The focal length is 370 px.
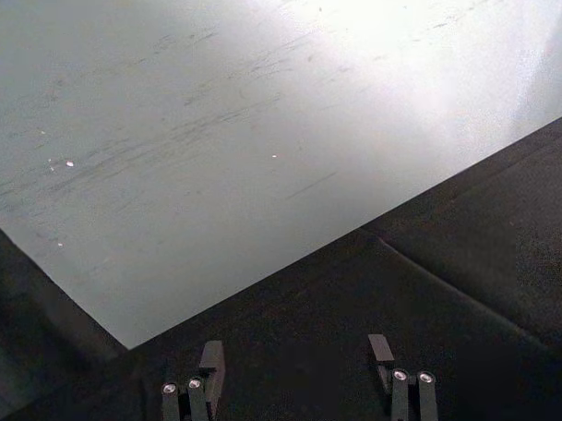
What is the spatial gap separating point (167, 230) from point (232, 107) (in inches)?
9.95

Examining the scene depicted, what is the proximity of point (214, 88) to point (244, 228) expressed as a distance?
269 millimetres

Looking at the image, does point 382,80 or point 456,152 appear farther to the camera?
point 456,152

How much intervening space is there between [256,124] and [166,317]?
420 millimetres

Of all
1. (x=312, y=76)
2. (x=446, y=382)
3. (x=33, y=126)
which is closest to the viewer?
(x=446, y=382)

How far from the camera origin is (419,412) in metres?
0.135

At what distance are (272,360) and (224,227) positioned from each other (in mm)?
413

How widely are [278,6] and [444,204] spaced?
43.7 cm

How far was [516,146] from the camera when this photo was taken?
0.479 meters

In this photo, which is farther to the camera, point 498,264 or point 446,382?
point 498,264

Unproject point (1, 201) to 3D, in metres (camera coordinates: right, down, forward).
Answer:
(-0.443, -0.014, 0.570)

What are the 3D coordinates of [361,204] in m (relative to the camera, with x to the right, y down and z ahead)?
(0.175, -0.013, 0.797)

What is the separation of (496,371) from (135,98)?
0.590m

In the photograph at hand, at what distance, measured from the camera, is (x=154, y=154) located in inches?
24.53

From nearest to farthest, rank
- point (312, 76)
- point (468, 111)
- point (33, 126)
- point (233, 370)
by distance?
point (233, 370) < point (33, 126) < point (312, 76) < point (468, 111)

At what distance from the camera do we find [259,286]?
1.369ft

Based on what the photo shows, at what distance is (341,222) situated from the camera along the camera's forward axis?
0.796 metres

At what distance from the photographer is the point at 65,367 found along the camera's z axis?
55.9cm

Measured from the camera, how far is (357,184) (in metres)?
0.777

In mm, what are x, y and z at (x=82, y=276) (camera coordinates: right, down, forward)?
(-355, 118, 647)

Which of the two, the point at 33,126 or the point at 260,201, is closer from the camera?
the point at 33,126

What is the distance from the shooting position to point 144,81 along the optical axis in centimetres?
58.3

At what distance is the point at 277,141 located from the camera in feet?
2.257
